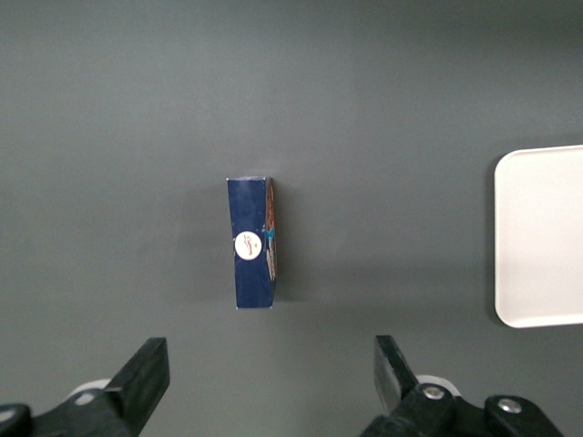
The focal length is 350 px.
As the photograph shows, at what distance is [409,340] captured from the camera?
0.54 m

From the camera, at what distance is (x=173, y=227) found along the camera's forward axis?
0.51m

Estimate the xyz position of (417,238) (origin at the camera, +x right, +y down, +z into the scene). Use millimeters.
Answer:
(181, 22, 518)

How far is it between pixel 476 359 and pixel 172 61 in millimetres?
625

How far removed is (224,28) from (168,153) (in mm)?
181

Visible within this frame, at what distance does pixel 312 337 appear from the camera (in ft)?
1.77

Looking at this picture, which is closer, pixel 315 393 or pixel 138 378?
pixel 138 378

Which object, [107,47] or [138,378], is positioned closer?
[138,378]

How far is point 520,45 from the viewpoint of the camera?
47.6 cm

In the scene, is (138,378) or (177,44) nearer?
(138,378)

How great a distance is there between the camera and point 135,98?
0.47m

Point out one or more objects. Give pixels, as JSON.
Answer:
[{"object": "cookie box", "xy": [252, 242]}, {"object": "tray", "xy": [542, 237]}]

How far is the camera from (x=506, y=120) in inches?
19.32

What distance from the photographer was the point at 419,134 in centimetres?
49.1

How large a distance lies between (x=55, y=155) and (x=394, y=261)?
0.51 meters

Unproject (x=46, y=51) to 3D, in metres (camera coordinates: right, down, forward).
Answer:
(-0.327, -0.227, 0.464)

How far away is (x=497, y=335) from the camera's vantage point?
1.782ft

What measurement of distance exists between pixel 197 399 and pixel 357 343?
10.47 inches
